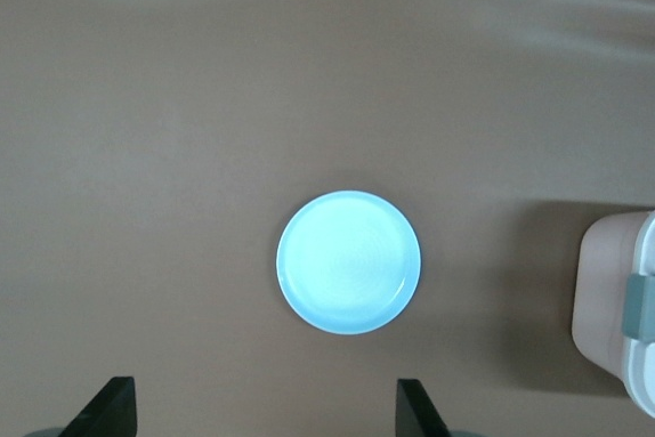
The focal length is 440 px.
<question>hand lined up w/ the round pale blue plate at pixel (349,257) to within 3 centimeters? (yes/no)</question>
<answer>No</answer>
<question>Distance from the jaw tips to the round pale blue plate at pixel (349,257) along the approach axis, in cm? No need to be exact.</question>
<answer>I'd say 42 centimeters.</answer>
